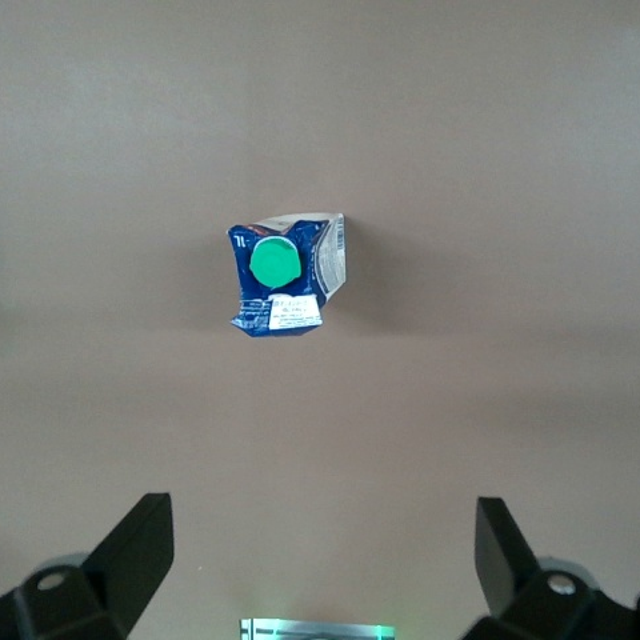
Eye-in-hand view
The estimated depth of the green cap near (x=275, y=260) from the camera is 0.340 m.
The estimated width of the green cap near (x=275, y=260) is 0.034 m.
